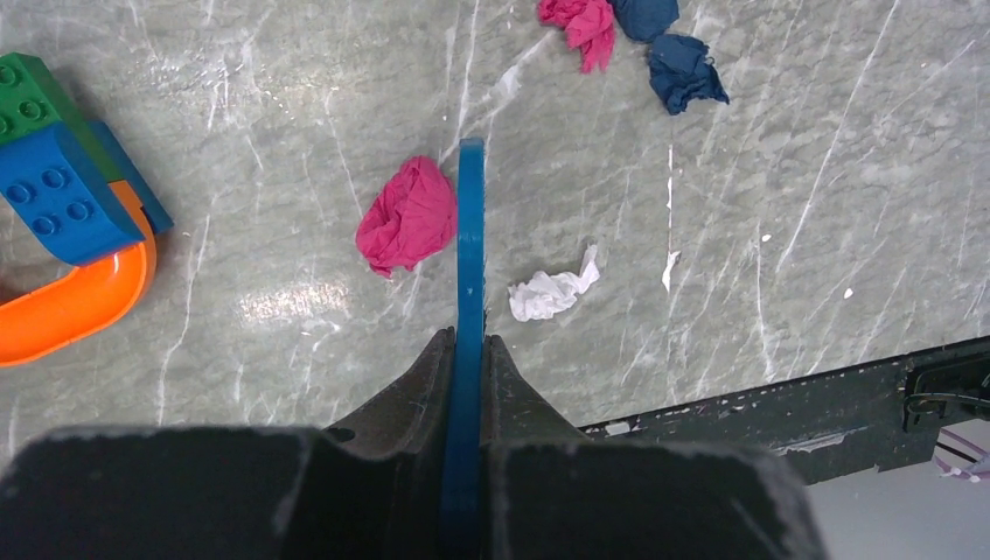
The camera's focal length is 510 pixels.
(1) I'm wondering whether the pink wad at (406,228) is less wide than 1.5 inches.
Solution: No
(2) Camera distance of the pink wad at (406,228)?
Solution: 11.4 inches
